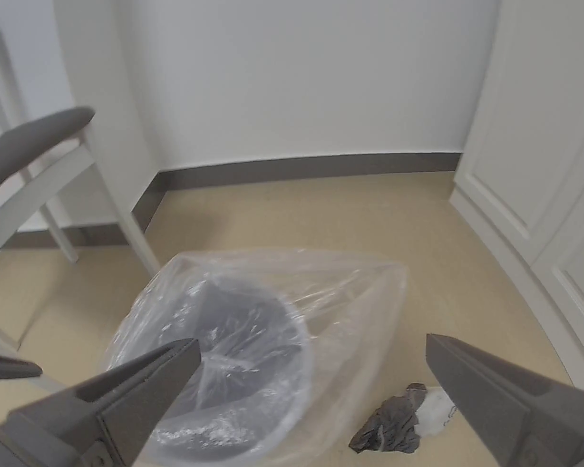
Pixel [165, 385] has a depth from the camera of 6.7 cm.
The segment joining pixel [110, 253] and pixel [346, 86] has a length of 92.5 cm.
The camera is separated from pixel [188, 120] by 73.8 cm.
